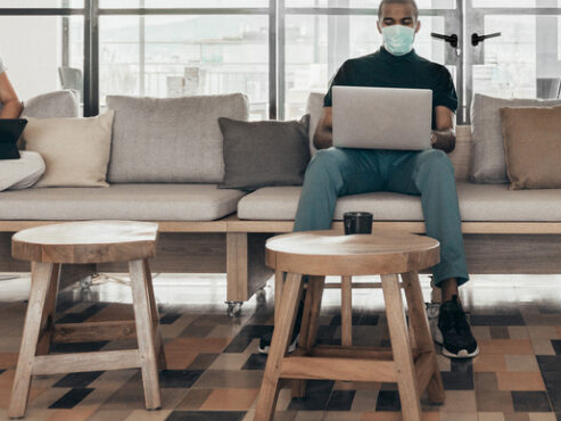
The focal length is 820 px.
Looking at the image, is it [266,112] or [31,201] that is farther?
[266,112]

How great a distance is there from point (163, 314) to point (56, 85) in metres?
2.01

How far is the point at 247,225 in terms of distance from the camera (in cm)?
334

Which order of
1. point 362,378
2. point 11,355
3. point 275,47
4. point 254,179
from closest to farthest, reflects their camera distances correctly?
point 362,378 → point 11,355 → point 254,179 → point 275,47

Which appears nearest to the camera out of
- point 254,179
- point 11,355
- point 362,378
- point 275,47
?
point 362,378

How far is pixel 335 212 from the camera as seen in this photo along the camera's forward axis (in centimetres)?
312

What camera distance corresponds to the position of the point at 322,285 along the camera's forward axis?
7.79 ft

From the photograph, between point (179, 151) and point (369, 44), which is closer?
point (179, 151)

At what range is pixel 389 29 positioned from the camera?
3.35 meters

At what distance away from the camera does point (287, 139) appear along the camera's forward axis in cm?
365

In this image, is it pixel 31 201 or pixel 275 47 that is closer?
pixel 31 201

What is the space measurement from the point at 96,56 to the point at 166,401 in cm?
295

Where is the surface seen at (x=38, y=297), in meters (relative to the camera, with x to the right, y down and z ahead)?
(-0.66, 0.23, 2.40)

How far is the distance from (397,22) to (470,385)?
5.26 feet

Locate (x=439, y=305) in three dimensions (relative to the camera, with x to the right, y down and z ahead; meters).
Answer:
(0.58, 0.34, 2.96)

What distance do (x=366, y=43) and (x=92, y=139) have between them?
5.59 feet

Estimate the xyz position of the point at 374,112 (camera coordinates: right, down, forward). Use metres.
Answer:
(0.35, -0.36, 2.96)

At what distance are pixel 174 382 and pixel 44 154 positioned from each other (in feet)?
5.29

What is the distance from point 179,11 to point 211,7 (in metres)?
0.19

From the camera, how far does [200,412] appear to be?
2.31m

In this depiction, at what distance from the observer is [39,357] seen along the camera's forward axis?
239 cm

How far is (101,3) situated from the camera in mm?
4833

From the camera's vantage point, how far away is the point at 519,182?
3.41 meters
